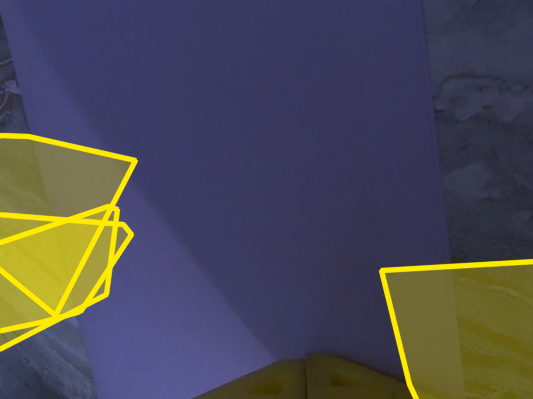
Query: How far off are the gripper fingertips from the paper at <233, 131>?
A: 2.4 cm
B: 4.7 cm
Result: B
